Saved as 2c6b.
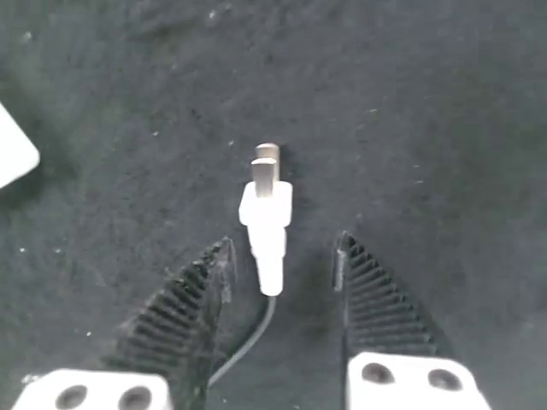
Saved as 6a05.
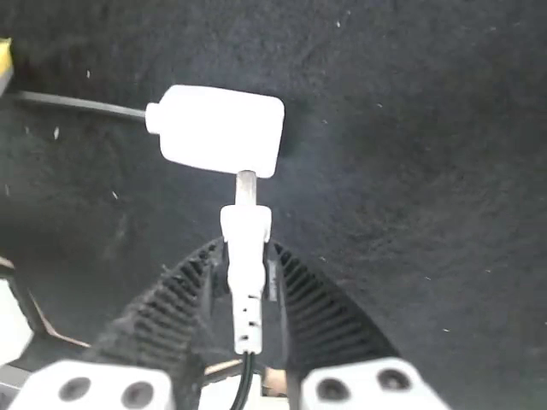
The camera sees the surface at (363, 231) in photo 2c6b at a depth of 5.6in.
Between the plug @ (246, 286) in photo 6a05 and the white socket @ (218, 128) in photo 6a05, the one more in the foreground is the plug.
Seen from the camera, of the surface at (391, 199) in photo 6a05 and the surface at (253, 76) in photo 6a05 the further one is the surface at (391, 199) in photo 6a05.
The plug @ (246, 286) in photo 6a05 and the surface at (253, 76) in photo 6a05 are 3.5in apart.
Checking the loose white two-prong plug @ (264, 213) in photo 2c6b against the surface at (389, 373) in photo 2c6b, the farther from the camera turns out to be the loose white two-prong plug @ (264, 213) in photo 2c6b.
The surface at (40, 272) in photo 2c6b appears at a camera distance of 5.1in.
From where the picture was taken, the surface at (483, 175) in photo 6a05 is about 7.1in away.
